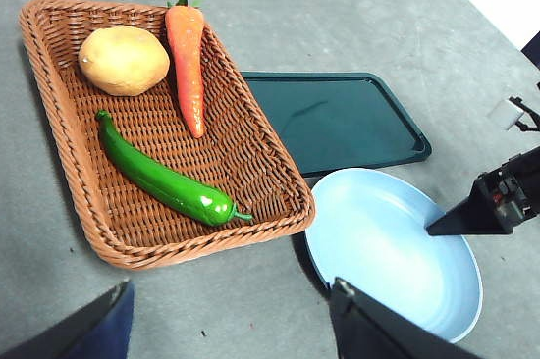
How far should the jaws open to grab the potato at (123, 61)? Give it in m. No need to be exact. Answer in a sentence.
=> Measured across, the potato at (123, 61) comes to 0.08 m.
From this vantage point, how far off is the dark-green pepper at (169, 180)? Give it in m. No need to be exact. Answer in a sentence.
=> Relative to the camera, the dark-green pepper at (169, 180) sits at a depth of 0.37 m.
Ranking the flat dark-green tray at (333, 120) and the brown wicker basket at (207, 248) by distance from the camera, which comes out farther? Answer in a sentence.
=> Out of the flat dark-green tray at (333, 120) and the brown wicker basket at (207, 248), the one further from the camera is the flat dark-green tray.
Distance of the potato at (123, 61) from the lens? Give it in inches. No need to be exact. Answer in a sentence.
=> In camera coordinates, the potato at (123, 61) has a depth of 16 in.
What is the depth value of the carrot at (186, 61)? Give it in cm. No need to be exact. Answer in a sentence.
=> The z-distance from the camera to the carrot at (186, 61) is 44 cm.
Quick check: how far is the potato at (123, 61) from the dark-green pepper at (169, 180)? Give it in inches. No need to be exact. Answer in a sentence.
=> A string stretched from the potato at (123, 61) to the dark-green pepper at (169, 180) would measure 5 in.
